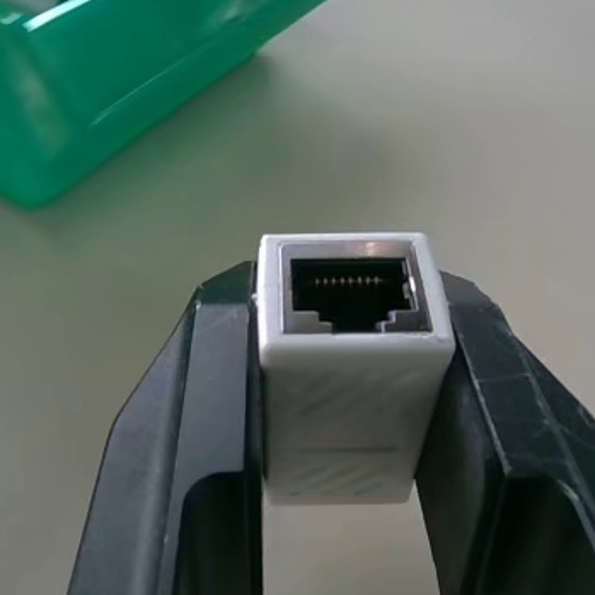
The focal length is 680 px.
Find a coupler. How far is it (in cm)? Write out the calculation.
Position in the image: (348, 350)
Opposite edges: (259, 369), (445, 369)
Size in pixels = 445 - 259 = 186 px
True size ~ 2.0 cm
Depth = focal length * true size / size in pixels = 680 * 2.0 / 186 = 7.3 cm
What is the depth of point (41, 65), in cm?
12.0
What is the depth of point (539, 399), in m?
0.06
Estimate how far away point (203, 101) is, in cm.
19.0
